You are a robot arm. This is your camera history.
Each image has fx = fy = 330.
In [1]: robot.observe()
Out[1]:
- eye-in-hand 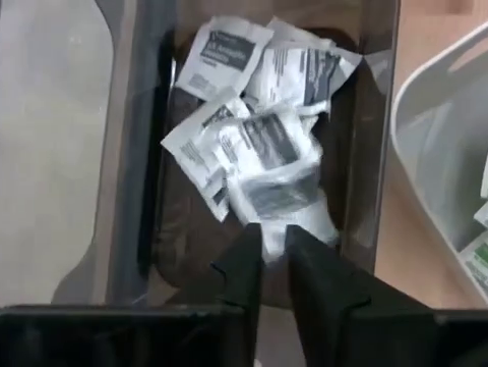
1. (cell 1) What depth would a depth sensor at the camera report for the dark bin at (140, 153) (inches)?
8.0 inches
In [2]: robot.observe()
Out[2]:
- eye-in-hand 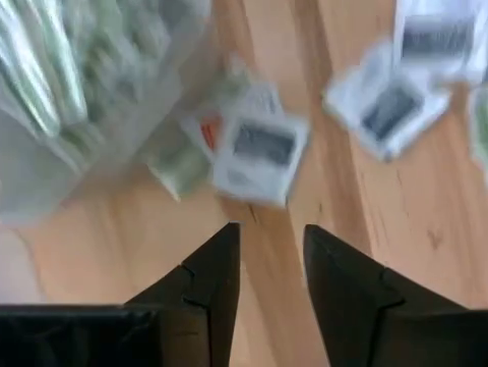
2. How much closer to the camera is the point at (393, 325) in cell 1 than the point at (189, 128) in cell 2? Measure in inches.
6.3 inches
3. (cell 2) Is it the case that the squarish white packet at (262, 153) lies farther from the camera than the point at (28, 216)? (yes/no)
yes
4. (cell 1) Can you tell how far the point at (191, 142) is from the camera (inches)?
7.8 inches
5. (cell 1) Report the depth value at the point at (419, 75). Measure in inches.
4.2 inches
